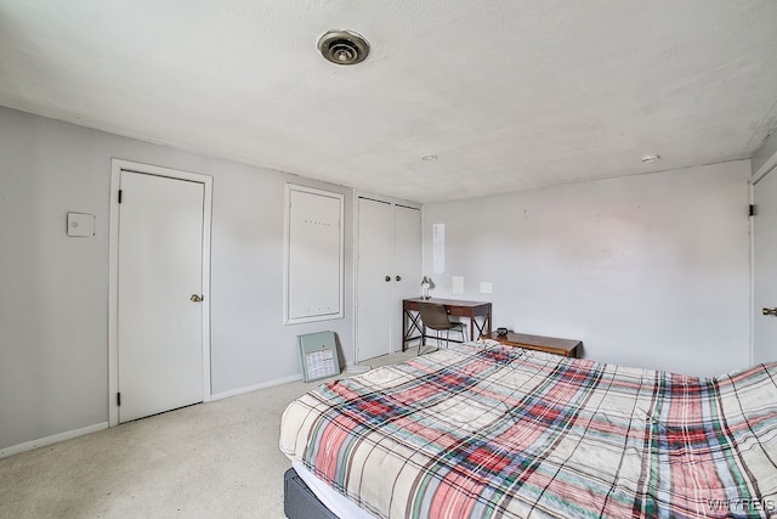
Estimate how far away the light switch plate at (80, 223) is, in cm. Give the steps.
Opposite edges: (66, 224), (95, 224)
Real size: about 20.4 cm
Size in the image = 95 - 66 = 29 px
Focal length: about 340 px
Distance from the camera = focal length * real size / size in the image = 340 * 20.4 / 29 = 239.2 cm
